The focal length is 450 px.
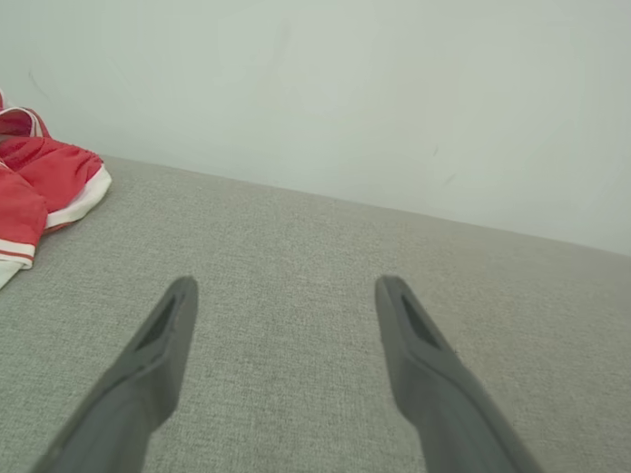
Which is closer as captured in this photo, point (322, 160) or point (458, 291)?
point (458, 291)

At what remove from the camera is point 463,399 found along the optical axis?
71 mm

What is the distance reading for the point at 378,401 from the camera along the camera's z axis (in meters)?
0.233

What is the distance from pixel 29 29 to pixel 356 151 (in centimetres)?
45.3

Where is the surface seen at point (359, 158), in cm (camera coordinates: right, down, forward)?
(6.0, -10.8, 63.3)

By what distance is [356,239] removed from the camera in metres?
0.384

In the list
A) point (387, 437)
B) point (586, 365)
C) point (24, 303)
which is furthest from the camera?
point (586, 365)

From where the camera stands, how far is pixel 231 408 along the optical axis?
21.0 centimetres

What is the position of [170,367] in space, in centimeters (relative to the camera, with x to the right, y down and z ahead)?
(-2.8, 2.6, 8.2)

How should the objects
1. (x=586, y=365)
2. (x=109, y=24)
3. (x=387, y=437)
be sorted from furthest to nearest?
(x=109, y=24) > (x=586, y=365) > (x=387, y=437)

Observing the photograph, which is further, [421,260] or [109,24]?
[109,24]

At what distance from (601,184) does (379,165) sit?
12.72 inches

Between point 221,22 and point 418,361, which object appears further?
point 221,22

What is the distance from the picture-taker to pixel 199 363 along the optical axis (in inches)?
8.97

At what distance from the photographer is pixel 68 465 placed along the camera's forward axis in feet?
0.185

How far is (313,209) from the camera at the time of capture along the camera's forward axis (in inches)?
16.81

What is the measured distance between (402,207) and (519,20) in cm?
26.9

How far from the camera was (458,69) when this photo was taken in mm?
589

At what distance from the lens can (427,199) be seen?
0.664 metres

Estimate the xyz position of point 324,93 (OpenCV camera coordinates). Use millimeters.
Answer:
(11, -187, 595)

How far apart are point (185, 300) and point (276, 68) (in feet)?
1.749

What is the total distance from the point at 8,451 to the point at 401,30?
0.578 metres

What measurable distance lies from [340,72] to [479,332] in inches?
15.83
